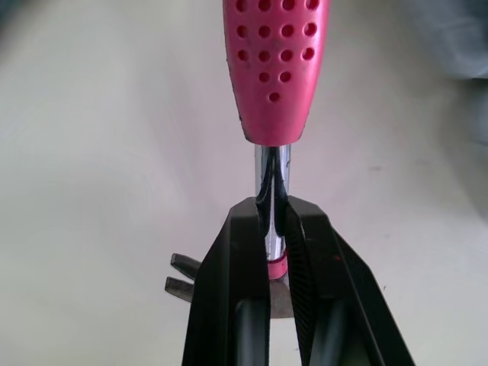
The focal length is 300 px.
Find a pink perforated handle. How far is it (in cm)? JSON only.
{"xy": [275, 37], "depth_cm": 6.6}
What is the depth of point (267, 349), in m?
0.061
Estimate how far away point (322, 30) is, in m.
0.068
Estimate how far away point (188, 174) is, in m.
0.148
